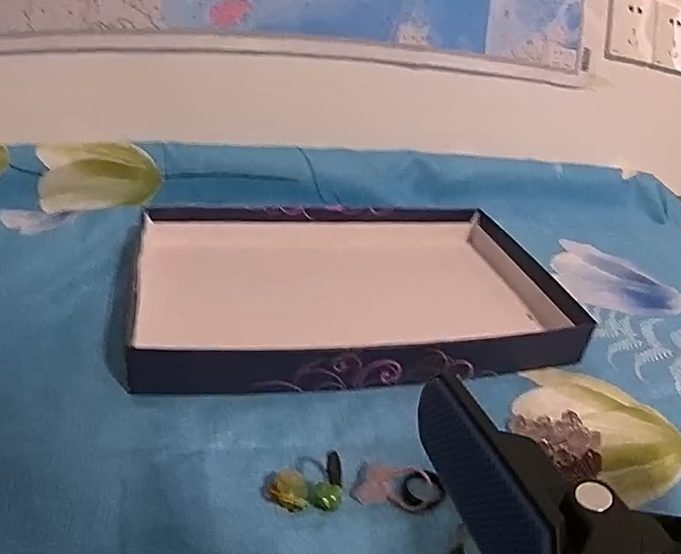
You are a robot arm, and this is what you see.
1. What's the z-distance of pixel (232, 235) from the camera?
44.0 centimeters
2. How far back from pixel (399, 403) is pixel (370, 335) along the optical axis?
5.1 centimeters
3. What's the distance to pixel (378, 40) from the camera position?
52.3 centimeters
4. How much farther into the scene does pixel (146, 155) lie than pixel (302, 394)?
19.5 centimeters
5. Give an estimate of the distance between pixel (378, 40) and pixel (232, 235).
25.3 centimeters
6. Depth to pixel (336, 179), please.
55.1 centimeters
